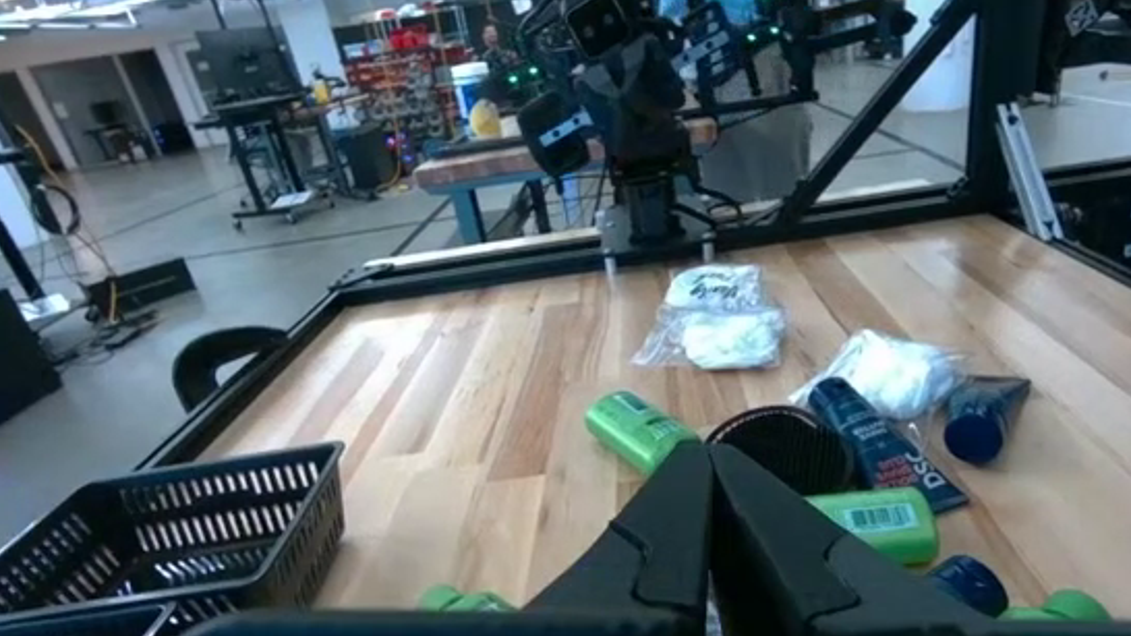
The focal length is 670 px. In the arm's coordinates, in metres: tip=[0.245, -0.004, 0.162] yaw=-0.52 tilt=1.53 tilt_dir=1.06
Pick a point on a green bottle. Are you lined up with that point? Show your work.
Green bottle: at (630, 425)
Where the gripper would land if lowered vertically: below the picture
Offset right in the picture ≈ -0.038 m
Offset up in the picture ≈ 0.266 m
Picture right, in the arm's axes = (cos(yaw), sin(yaw)) = (cos(-0.52), sin(-0.52)) = (0.868, -0.497)
Picture up, in the arm's axes = (-sin(yaw), cos(yaw)) = (0.497, 0.868)
Move = offset right × picture right + offset up × picture up = -0.038 × (0.868, -0.497) + 0.266 × (0.497, 0.868) = (0.099, 0.250) m
New position = tip + move = (0.245, -0.004) + (0.099, 0.250) = (0.344, 0.246) m
Length of the move = √(0.099² + 0.250²) = 0.269 m
Lined up (within 0.02 m)? 0.269 ≥ 0.02, so no
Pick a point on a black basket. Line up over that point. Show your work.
Black basket: at (208, 537)
Where the gripper would land if lowered vertically: below the picture
Offset right in the picture ≈ -0.291 m
Offset up in the picture ≈ 0.228 m
Picture right, in the arm's axes = (cos(yaw), sin(yaw)) = (cos(-0.52), sin(-0.52)) = (0.868, -0.497)
Picture up, in the arm's axes = (-sin(yaw), cos(yaw)) = (0.497, 0.868)
Move = offset right × picture right + offset up × picture up = -0.291 × (0.868, -0.497) + 0.228 × (0.497, 0.868) = (-0.139, 0.343) m
New position = tip + move = (0.245, -0.004) + (-0.139, 0.343) = (0.106, 0.339) m
Length of the move = √((-0.139)² + 0.343²) = 0.370 m
Lined up before the move (within 0.02 m)? 0.370 ≥ 0.02, so no
